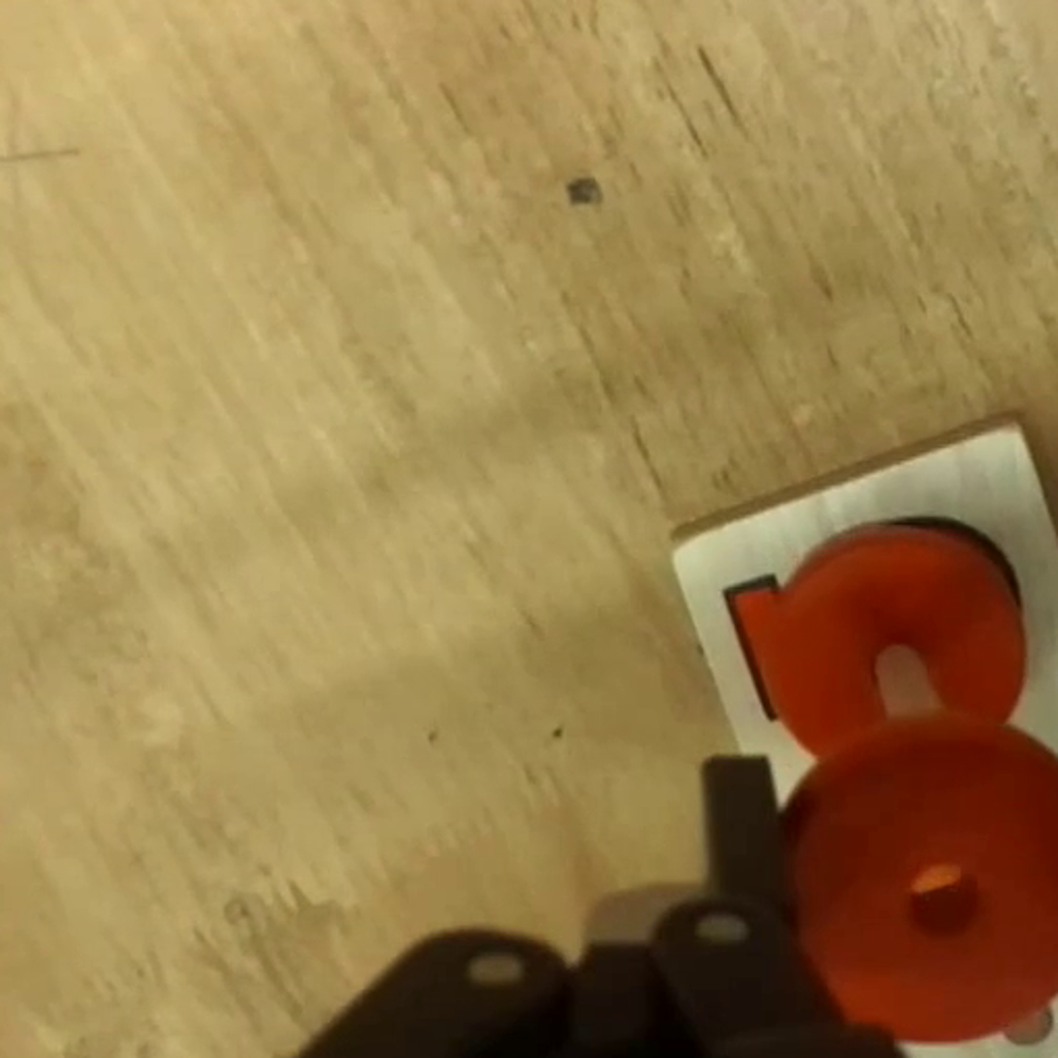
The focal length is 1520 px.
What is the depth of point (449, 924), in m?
0.252
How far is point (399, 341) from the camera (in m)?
0.227
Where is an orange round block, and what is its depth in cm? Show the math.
Location: (942, 830)
Edge pixels: (927, 715), (972, 1038)
Apparent span = √((972 - 927)² + (1038 - 715)²) = 326 px
True span ≈ 3.6 cm
Distance = focal length × true span / apparent span = 1520 × 3.6 / 326 = 16.8 cm
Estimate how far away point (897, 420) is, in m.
0.226
